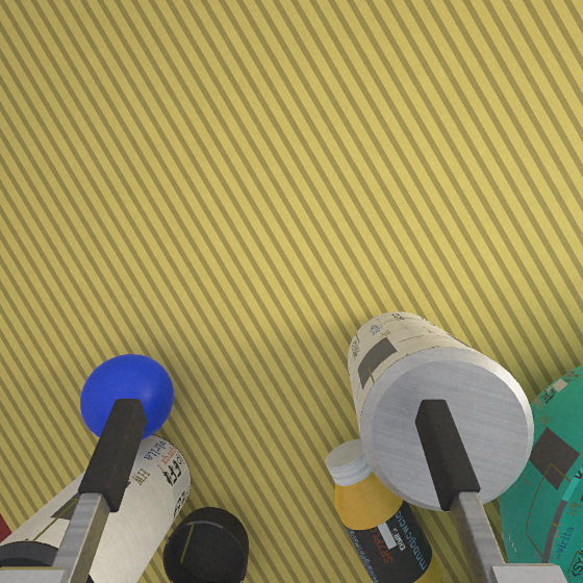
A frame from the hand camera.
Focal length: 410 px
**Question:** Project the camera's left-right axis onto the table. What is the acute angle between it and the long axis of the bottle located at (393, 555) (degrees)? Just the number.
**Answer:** 63

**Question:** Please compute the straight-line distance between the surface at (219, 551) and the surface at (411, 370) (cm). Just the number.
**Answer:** 23

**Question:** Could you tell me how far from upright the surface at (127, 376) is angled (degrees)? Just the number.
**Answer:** 39

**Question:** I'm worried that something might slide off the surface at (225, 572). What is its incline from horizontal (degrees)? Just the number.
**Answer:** 1

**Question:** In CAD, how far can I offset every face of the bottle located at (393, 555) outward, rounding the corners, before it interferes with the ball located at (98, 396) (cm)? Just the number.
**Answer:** 11

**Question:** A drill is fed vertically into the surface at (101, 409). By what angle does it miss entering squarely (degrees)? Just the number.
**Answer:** 7

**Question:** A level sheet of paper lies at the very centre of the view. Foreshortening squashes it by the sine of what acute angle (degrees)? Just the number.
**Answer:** 83

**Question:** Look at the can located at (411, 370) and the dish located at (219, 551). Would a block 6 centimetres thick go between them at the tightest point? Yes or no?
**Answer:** Yes

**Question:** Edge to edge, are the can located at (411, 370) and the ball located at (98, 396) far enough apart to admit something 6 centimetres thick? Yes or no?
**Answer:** Yes

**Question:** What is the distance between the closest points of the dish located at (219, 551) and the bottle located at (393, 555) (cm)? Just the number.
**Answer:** 7

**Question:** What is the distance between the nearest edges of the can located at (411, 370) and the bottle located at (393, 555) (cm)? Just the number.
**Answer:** 2

